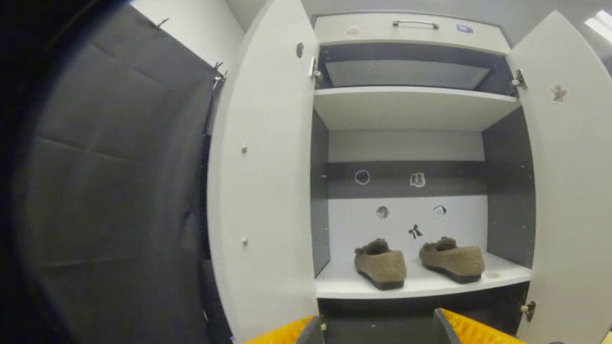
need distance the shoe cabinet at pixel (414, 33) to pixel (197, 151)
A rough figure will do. Estimated: 1152 mm.
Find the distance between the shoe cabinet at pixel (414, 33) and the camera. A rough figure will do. Close to 463 mm.
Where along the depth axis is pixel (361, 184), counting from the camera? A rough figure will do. It's 716 mm away.
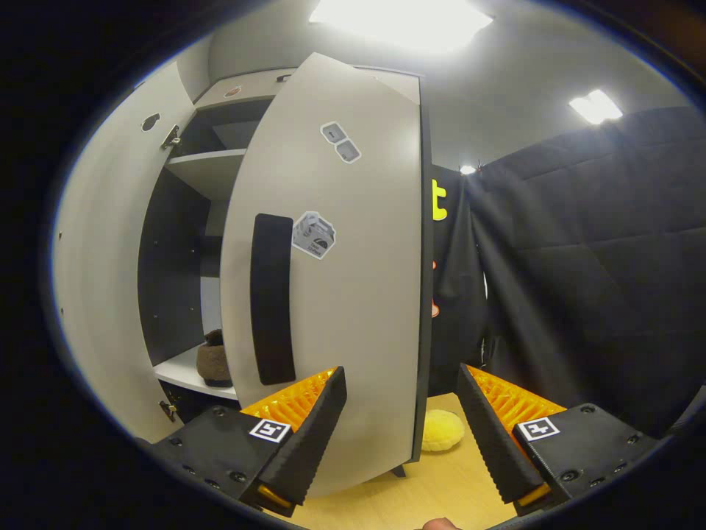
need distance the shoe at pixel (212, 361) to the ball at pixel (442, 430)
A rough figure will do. Estimated: 556 mm.
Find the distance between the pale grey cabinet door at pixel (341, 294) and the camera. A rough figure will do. Close to 258 mm.
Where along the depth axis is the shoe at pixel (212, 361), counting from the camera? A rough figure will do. It's 319 mm away.
